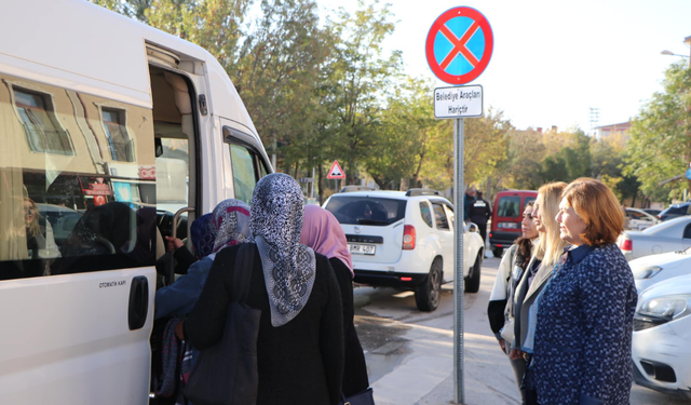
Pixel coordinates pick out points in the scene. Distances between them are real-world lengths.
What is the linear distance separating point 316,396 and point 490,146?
44.6m

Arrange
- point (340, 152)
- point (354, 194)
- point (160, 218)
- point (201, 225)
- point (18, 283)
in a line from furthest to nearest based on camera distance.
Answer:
point (340, 152) > point (354, 194) > point (160, 218) > point (201, 225) > point (18, 283)

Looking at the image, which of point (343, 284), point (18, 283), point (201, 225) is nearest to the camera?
point (18, 283)

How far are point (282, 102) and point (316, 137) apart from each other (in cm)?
705

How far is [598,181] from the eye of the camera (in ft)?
8.84

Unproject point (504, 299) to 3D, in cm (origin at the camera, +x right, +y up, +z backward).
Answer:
(100, -61, -364)

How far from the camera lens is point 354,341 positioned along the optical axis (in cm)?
262

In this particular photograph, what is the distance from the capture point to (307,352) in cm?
233

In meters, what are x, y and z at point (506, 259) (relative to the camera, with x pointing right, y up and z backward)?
(1.03, -0.37, -3.73)

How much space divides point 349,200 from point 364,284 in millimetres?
1279

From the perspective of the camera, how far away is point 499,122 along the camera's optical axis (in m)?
47.6

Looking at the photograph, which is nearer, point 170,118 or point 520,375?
point 520,375

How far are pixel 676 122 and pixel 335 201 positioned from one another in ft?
91.8

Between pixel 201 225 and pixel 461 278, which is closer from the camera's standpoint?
pixel 201 225

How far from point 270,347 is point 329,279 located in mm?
358

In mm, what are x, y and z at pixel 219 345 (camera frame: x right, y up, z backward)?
(-484, -548, -2242)

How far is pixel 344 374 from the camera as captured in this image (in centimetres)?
263

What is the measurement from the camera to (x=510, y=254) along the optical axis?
3.76 m

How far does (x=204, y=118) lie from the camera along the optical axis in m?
3.76

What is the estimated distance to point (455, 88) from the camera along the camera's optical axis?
4.72 meters

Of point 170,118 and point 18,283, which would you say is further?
point 170,118

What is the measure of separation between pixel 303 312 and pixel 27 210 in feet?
3.76

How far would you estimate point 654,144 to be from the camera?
103 ft
